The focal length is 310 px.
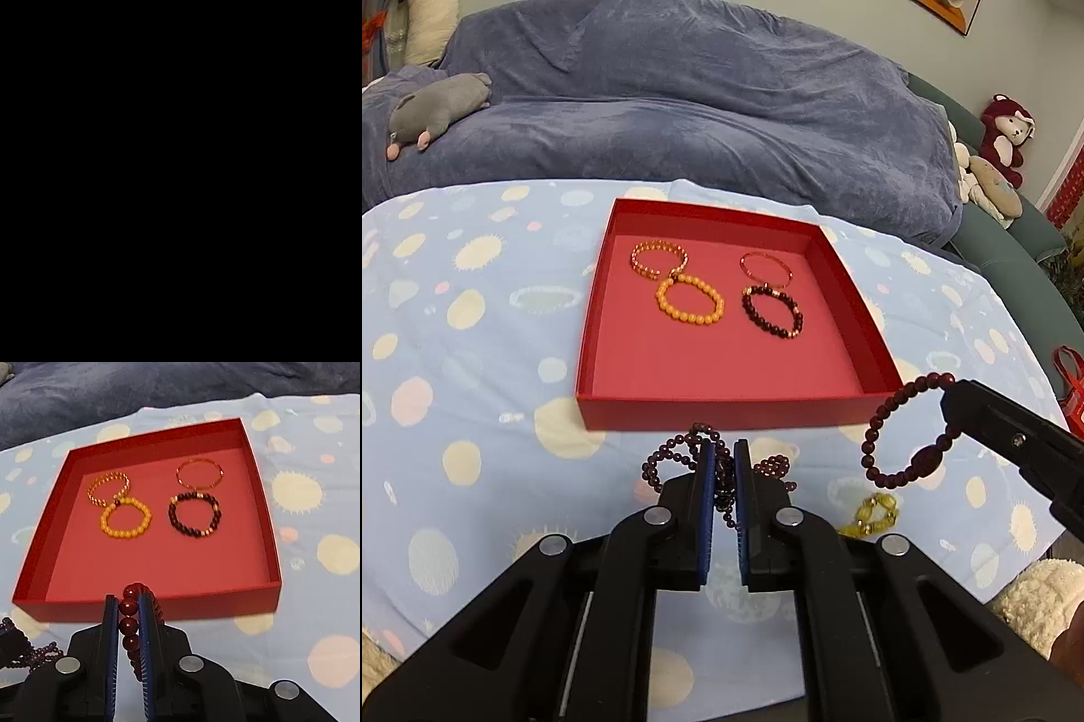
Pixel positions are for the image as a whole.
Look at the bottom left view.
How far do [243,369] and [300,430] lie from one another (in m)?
0.529

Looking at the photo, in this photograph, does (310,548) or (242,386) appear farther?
(242,386)

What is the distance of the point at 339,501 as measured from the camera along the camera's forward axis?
0.312 metres

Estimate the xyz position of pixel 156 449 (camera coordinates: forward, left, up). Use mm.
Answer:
(402, 29, 124)

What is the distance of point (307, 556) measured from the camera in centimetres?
28.2

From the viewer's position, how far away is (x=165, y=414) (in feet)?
1.628

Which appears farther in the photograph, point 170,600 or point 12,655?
point 170,600

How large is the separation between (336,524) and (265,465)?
4.63 inches

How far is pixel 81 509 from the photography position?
388mm

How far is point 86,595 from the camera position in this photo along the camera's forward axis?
0.306 metres

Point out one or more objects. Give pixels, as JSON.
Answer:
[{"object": "glossy dark red bead bracelet", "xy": [131, 625]}]

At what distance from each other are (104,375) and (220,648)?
897 millimetres

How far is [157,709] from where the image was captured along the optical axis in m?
0.068

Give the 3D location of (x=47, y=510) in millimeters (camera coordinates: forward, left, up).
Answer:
(333, 153, 36)

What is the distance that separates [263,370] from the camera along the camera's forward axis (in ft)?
2.606

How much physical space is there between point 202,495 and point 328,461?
172 millimetres

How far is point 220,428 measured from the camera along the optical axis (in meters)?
0.376

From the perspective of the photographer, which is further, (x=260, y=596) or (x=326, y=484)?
(x=326, y=484)
